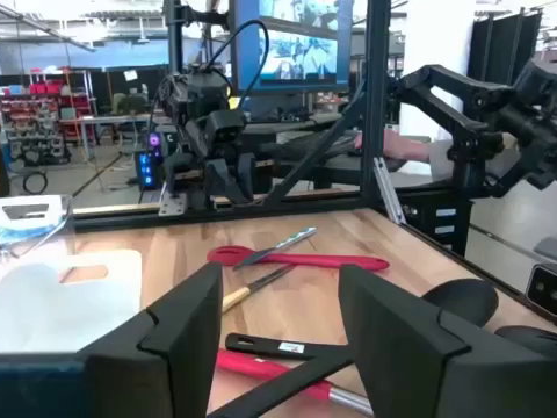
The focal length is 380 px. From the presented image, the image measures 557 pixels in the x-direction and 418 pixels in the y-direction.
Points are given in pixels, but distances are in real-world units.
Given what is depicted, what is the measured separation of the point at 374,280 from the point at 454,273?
381mm

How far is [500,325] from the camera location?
1.186 feet

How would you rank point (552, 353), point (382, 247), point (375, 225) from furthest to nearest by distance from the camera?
1. point (375, 225)
2. point (382, 247)
3. point (552, 353)

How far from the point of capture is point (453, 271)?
434 millimetres

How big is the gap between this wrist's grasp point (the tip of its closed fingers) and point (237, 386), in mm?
206

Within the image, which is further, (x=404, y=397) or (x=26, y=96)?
(x=26, y=96)

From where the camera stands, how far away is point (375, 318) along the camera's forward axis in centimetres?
8.3

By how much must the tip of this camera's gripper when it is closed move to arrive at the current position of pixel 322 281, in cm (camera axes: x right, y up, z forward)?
(4.5, -5.8, 29.8)

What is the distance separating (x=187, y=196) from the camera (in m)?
0.613

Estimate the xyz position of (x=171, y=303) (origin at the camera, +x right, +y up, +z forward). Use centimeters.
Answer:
(-2.2, -2.0, 7.6)

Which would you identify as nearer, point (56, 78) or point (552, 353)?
point (552, 353)

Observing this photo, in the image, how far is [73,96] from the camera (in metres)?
3.668

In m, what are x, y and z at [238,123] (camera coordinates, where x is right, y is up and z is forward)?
(-0.056, 0.116, 0.511)

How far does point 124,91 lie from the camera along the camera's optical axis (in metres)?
3.762

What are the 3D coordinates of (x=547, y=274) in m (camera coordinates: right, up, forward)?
(0.261, -0.064, 0.386)

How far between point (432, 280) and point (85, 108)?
4.123 meters

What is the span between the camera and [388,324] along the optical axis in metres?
0.078

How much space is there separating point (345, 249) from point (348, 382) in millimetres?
208

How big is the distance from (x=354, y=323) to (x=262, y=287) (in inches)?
12.18

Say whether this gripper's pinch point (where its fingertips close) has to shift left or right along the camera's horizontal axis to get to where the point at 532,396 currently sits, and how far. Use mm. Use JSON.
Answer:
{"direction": "right", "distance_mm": 28}

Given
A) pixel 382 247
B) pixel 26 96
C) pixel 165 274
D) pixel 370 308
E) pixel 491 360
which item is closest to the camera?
pixel 491 360

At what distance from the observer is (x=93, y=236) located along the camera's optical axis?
510 mm

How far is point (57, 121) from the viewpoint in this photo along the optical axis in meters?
3.665

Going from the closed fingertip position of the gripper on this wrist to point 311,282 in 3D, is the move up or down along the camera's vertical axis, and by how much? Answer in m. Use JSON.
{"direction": "down", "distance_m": 0.059}

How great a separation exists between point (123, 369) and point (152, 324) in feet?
0.083

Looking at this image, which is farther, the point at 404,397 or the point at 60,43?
the point at 60,43

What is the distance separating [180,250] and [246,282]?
11.2 cm
